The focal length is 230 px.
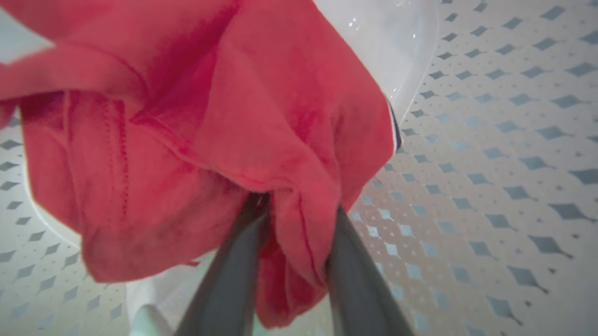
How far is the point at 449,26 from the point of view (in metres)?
0.124

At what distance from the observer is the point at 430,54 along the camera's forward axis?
13.3 cm

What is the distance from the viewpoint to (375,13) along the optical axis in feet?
0.461

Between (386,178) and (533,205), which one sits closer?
(533,205)

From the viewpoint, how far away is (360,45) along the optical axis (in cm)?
14.3

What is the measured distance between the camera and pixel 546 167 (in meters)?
0.072

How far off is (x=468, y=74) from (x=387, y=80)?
0.047 meters

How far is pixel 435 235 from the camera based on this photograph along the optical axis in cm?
9.6

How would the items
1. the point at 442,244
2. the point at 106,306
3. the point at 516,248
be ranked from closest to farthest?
the point at 516,248 < the point at 442,244 < the point at 106,306

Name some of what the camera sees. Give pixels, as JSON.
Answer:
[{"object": "red clothing", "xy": [210, 117]}]

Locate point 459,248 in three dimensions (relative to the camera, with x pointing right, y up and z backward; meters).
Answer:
(0.062, -0.034, -0.087)

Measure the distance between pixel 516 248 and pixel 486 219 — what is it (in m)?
0.013

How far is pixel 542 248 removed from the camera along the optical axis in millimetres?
66

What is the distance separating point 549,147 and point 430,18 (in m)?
0.101

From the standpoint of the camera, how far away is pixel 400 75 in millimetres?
146

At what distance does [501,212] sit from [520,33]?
76mm

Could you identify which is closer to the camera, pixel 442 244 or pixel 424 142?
pixel 442 244

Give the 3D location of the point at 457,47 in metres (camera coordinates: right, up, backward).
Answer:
(0.084, 0.060, -0.118)
